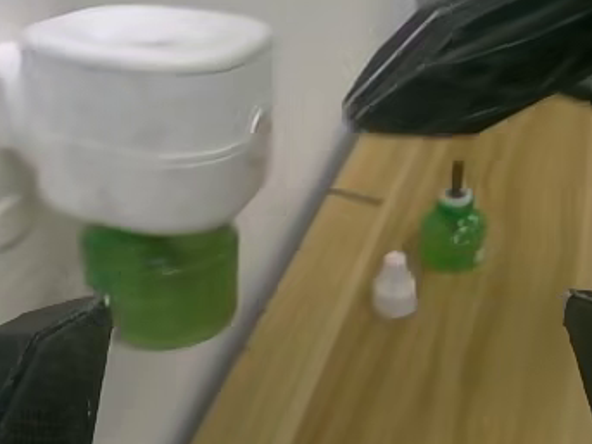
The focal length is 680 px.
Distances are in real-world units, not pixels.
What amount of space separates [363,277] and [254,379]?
11.2 cm

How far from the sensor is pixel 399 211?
1.729ft

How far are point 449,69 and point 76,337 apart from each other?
10.0cm

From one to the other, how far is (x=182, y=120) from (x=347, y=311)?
0.313 m

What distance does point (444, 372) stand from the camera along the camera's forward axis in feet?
1.305

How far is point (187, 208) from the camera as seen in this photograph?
6.27 inches

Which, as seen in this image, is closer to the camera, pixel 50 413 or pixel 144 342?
pixel 50 413

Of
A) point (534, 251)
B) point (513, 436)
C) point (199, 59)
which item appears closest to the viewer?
point (199, 59)

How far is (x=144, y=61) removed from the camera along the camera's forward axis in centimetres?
14.6

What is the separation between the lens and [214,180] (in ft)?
0.520

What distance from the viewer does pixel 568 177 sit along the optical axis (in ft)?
1.789

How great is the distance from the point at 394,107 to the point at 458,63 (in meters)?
0.016

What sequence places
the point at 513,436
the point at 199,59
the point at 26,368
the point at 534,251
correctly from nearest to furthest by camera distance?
1. the point at 26,368
2. the point at 199,59
3. the point at 513,436
4. the point at 534,251

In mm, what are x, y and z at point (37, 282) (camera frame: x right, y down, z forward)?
(-79, 19, 207)

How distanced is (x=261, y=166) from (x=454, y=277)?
1.053 feet

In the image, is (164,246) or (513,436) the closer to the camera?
(164,246)

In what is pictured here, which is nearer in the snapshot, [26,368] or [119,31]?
[26,368]

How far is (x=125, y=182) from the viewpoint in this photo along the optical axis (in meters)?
0.157

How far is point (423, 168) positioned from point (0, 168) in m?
0.428

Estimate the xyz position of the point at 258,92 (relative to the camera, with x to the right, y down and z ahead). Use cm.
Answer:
(-0.9, -3.0, 15.9)

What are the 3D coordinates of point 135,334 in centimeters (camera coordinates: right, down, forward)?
(-4.4, 3.1, 18.6)

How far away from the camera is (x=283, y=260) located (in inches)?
18.86

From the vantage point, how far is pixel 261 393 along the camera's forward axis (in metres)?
0.398
